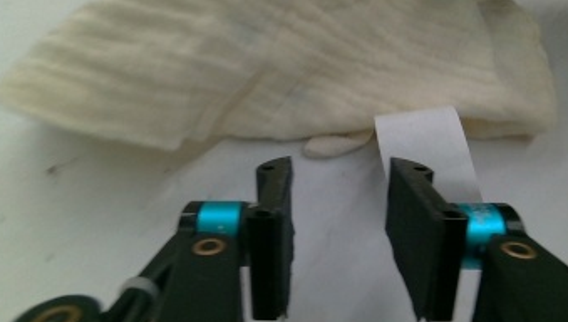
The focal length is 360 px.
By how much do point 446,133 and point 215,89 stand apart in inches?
3.68

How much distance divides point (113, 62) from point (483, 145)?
165 mm

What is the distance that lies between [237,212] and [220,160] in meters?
0.09

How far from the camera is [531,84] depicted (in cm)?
16.7

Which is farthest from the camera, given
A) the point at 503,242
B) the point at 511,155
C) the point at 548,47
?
the point at 548,47

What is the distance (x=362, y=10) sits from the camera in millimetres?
163

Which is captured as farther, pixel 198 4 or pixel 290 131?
pixel 290 131

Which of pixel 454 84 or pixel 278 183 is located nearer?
pixel 278 183

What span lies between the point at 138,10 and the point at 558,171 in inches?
7.49

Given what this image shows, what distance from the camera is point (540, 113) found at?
16.0 cm

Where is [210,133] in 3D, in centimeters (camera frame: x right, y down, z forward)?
(-3.4, -1.3, 16.9)

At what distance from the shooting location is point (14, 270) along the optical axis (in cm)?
14.0

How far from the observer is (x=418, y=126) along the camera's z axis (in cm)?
13.5

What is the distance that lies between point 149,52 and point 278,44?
52 mm

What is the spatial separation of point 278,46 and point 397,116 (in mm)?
58

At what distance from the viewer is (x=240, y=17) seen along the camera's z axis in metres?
0.15

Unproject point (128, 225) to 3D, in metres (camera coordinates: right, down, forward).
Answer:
(-0.063, 0.026, 0.150)

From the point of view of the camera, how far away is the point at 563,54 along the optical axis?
209 millimetres

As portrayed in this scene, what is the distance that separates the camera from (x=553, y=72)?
0.20 metres

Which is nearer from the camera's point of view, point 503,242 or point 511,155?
point 503,242

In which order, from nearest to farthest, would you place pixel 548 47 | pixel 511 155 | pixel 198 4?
pixel 198 4
pixel 511 155
pixel 548 47

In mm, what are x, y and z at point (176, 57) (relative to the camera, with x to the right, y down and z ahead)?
(-41, -40, 143)

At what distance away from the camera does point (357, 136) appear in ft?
0.55
